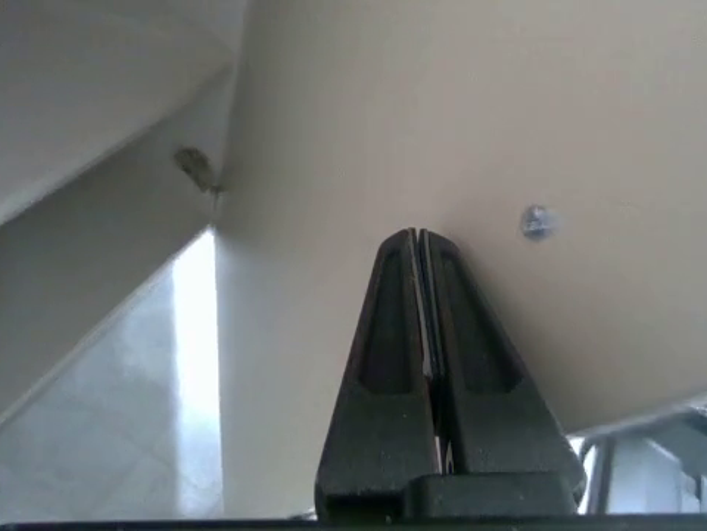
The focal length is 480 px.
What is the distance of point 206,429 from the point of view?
0.681m

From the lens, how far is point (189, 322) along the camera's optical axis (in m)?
0.733

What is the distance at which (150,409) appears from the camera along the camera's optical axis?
663 millimetres

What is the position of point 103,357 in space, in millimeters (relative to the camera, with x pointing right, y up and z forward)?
(-340, -126, 672)

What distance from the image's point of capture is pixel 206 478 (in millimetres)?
652

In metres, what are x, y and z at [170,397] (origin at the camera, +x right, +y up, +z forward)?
(-0.255, -0.185, 0.684)

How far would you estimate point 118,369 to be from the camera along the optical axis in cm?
67.2

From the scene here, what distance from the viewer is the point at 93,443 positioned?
621 millimetres

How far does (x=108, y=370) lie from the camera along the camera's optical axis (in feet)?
2.186

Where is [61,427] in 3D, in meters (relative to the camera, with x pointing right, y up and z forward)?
(-0.365, -0.202, 0.617)

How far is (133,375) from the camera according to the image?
67.5cm

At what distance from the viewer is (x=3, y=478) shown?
22.57 inches
